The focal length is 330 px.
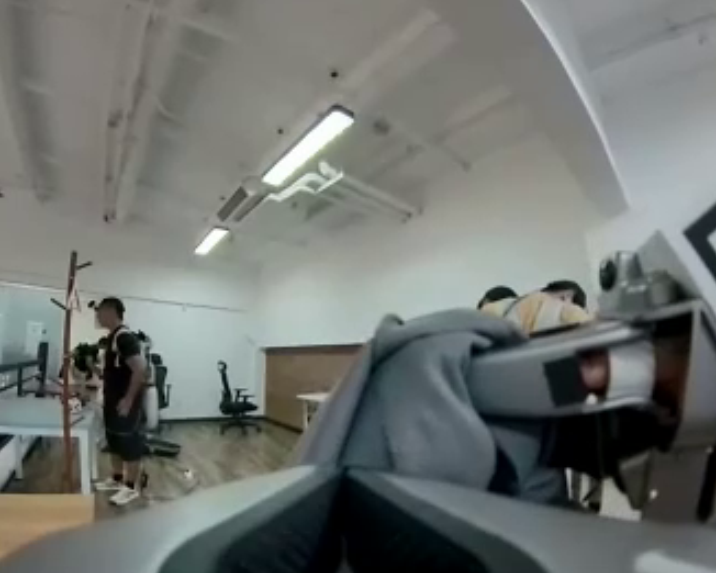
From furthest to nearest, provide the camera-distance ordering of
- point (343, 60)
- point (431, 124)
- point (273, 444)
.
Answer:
point (273, 444) → point (431, 124) → point (343, 60)

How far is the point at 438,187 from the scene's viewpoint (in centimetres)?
356.4

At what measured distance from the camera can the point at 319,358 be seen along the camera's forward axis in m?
4.770

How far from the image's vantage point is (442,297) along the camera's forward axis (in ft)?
10.878

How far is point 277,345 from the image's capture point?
557.8cm

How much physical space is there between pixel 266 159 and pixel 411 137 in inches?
65.11

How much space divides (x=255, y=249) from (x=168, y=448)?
384.1 centimetres

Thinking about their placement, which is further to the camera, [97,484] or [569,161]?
[97,484]

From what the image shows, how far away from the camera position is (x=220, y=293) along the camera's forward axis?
5.988 meters

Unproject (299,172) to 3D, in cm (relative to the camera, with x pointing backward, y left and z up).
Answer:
(-308.0, 55.2, 111.0)

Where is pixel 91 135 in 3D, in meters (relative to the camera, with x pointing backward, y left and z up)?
(-3.054, 3.117, 1.844)

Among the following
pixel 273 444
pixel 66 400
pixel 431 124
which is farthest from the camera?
pixel 273 444

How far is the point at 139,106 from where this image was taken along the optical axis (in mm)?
2598

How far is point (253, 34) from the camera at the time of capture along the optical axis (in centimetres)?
212.8

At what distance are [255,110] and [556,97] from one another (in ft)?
8.921

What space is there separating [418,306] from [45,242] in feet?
19.715

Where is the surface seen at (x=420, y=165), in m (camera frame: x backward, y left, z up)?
(-3.449, -0.678, 1.302)

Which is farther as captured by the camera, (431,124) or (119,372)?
(431,124)

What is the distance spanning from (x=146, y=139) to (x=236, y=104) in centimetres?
116.4

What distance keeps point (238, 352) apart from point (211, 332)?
2.098 feet

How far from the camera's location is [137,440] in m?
2.208

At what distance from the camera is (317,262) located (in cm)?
504.9
